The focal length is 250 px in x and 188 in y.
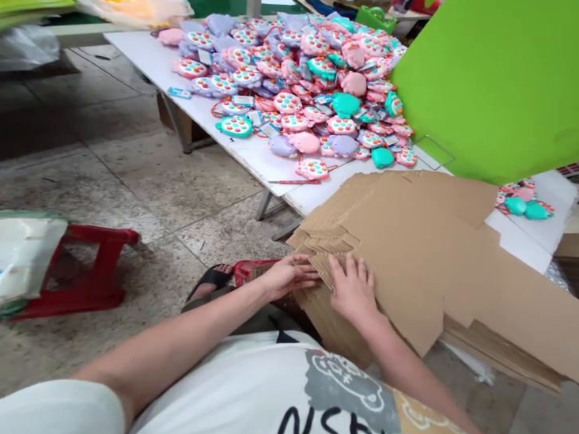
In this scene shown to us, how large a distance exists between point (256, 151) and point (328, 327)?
585 millimetres

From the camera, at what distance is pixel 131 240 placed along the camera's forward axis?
1.28 m

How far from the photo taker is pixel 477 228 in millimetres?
687

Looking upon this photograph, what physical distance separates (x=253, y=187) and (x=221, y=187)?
0.559 ft

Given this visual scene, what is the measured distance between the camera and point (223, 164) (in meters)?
1.46

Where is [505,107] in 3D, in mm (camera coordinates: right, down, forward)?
(536, -362, 488)

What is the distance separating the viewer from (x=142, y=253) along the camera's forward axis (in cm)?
130.0

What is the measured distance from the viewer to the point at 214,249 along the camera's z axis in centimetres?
132.2

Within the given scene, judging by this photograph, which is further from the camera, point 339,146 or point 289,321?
point 339,146

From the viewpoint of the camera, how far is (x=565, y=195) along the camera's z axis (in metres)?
0.90

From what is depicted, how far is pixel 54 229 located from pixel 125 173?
710 millimetres

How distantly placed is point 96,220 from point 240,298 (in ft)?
3.81

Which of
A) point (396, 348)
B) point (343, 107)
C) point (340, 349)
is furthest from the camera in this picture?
point (343, 107)

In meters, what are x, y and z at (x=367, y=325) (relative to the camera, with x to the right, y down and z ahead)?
(0.126, 0.223, 0.405)

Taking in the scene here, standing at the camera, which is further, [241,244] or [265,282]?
[241,244]

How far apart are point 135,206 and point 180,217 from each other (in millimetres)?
209

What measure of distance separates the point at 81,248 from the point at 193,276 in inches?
19.11

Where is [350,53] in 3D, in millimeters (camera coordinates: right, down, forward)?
(159, -585, 573)

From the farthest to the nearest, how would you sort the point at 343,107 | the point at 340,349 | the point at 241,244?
1. the point at 241,244
2. the point at 343,107
3. the point at 340,349

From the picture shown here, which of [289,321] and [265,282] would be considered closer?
[265,282]

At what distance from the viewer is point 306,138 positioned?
0.67m

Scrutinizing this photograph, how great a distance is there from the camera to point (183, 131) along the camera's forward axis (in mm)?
1214

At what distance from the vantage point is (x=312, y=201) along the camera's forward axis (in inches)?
25.71
